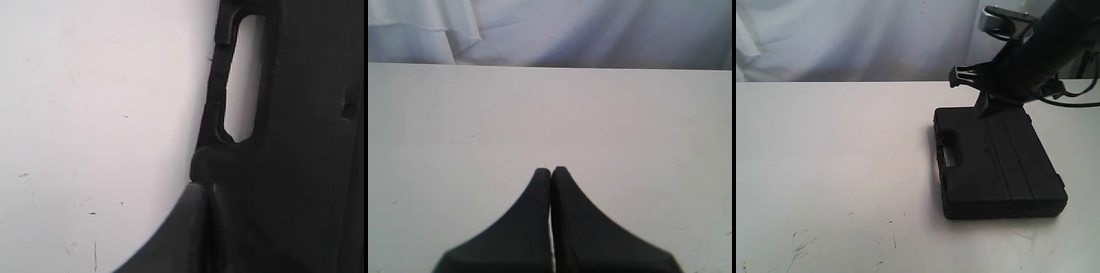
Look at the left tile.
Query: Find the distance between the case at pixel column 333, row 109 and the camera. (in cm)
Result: 24 cm
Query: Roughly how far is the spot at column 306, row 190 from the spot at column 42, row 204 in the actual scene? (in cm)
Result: 24 cm
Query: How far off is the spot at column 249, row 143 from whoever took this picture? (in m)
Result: 0.26 m
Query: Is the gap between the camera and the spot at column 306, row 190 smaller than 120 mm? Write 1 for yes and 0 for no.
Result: 0
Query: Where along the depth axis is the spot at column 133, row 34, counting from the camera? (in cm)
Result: 34 cm
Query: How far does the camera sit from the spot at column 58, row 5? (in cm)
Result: 36 cm
